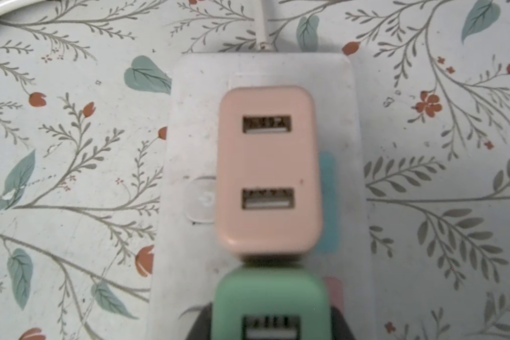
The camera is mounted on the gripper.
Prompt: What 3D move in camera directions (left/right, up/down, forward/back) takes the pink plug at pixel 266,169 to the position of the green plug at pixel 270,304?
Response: Right: 0.1 cm, down: 2.7 cm, back: 0.9 cm.

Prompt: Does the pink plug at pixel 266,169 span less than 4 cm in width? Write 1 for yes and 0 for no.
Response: 1

